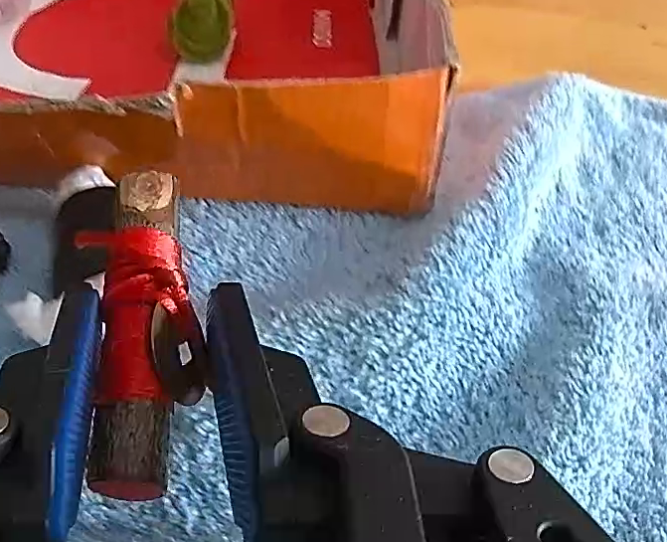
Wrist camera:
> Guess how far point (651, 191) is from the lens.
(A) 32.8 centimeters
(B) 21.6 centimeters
(B)
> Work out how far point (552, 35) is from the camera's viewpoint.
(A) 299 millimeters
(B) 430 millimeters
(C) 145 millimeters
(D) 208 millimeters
(A)
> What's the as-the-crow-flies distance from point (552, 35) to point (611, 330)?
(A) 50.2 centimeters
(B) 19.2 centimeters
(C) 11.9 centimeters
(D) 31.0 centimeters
(B)
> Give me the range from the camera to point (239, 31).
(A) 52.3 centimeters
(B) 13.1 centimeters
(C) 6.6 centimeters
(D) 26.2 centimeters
(D)
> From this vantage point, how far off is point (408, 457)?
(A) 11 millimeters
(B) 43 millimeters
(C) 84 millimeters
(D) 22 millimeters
(C)
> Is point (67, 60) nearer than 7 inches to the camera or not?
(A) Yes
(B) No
(B)
